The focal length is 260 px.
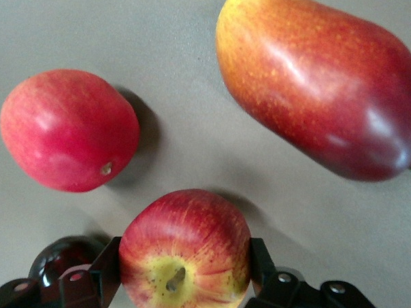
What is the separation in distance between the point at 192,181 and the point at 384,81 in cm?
12.8

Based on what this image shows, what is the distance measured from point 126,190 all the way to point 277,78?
145mm

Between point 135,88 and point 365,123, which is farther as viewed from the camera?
point 135,88

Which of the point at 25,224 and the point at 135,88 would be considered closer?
the point at 135,88

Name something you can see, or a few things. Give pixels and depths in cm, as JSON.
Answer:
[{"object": "dark-red mango", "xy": [321, 78], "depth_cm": 10.9}, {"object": "apple", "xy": [186, 257], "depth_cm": 12.2}, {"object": "uniformly red round fruit", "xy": [69, 130], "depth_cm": 13.8}]

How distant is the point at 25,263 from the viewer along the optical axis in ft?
0.831

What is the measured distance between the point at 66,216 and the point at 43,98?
0.129 metres

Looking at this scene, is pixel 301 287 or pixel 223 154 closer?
pixel 301 287

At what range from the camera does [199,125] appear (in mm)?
185

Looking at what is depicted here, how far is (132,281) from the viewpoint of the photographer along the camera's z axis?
13.2 centimetres

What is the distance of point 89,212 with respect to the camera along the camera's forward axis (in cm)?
22.2

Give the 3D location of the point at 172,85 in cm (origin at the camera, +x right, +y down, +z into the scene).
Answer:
(-2.3, -4.9, 18.7)

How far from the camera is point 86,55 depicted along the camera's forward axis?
0.205 metres

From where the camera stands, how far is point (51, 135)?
137mm

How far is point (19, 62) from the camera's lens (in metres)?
0.226

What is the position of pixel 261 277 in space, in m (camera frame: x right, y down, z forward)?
(0.026, 0.059, 0.124)

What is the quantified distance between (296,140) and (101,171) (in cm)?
11.1

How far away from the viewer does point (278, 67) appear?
116 millimetres
